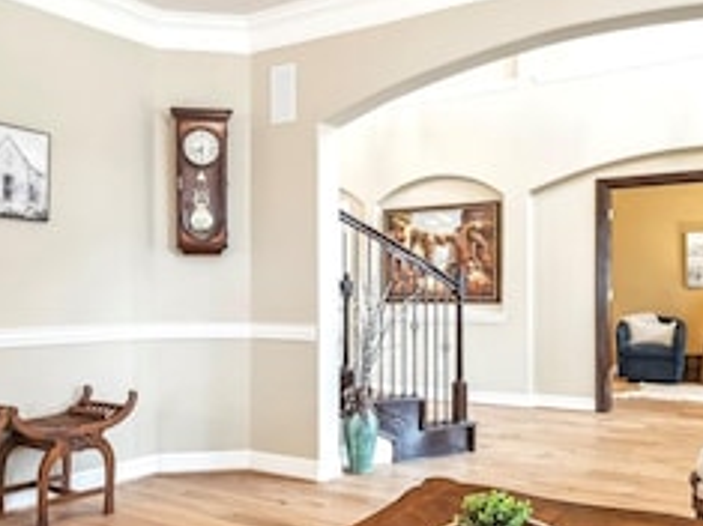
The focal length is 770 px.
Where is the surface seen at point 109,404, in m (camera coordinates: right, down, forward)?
(-1.27, 0.74, 3.88)

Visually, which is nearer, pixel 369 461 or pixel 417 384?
pixel 369 461

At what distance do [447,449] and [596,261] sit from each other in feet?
9.00

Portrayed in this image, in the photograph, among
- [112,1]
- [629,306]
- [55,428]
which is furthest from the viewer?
[629,306]

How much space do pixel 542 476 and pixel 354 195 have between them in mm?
4594

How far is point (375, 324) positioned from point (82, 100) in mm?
2472

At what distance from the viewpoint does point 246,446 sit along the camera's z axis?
4530mm

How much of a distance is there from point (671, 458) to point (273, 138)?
10.7ft

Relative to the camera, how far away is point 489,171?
764 cm

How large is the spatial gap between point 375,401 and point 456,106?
380 cm

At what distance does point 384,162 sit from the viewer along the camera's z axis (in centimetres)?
829

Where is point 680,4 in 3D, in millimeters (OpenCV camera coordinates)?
(1357, -1068, 3360)

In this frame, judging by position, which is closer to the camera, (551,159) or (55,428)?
(55,428)

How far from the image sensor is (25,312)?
374 cm

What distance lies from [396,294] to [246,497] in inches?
100

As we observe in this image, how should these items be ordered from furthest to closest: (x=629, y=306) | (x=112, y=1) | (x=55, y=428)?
1. (x=629, y=306)
2. (x=112, y=1)
3. (x=55, y=428)

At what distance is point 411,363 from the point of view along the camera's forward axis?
652 cm

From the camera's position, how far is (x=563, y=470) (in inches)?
182

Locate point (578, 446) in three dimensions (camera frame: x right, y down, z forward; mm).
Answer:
(1559, 1294, 5407)

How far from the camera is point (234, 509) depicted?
3683 mm

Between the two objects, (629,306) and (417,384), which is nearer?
(417,384)

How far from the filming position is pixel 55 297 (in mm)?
3893

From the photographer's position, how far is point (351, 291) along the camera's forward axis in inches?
202
